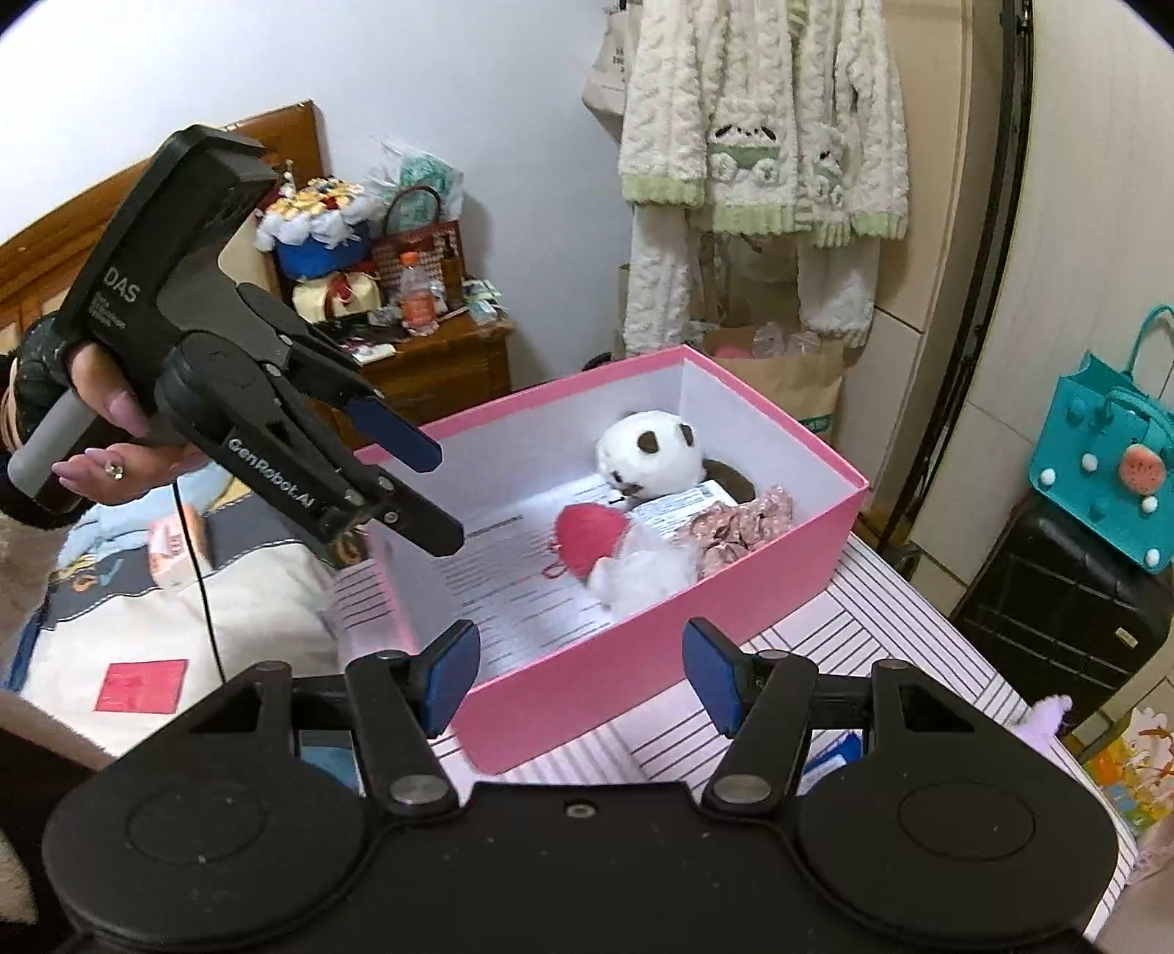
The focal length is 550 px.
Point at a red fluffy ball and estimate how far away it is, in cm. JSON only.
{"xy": [588, 533], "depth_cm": 38.1}
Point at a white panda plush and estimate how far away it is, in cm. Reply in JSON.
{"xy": [646, 456], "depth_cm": 39.3}
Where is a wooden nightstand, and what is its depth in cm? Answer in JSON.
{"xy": [441, 368], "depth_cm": 102.0}
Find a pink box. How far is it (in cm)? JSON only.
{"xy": [661, 661], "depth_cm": 29.6}
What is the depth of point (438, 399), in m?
1.062
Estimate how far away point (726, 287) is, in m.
1.308
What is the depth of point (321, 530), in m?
0.166
